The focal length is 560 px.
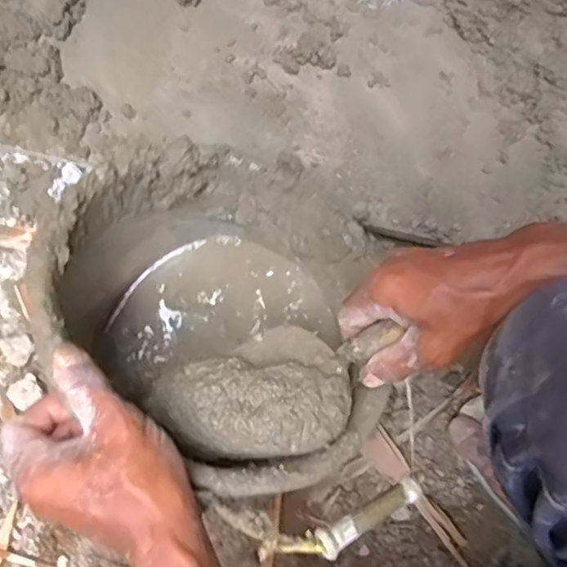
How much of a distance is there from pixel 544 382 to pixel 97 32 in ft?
2.257

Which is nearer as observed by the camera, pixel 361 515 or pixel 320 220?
pixel 361 515

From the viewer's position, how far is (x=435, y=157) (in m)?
0.651

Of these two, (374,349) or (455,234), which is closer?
(374,349)

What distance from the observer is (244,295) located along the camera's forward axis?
0.563 meters

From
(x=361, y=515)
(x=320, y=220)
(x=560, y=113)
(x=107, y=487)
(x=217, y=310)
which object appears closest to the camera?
(x=107, y=487)

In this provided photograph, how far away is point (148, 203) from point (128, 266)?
0.260 ft

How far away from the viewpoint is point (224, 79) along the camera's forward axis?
2.235ft

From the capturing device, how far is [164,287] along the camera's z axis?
58.4 centimetres

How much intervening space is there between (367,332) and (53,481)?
0.742ft

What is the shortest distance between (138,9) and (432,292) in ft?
1.855

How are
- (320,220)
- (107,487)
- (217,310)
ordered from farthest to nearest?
(217,310)
(320,220)
(107,487)

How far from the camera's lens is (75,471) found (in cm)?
31.8

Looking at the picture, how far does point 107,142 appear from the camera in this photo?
2.203 feet

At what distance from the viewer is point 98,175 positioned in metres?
0.464

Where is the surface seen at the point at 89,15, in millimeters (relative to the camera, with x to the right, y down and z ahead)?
(-244, -336, 709)

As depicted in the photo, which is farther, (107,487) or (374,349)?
(374,349)

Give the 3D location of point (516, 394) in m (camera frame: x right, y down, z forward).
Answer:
(0.095, 0.045, 0.231)

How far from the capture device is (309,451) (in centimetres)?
40.5

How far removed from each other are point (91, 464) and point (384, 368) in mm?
199

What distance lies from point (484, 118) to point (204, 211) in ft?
1.141

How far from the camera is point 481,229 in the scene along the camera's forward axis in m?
0.620

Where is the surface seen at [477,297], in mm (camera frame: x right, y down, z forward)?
(120, 9, 350)
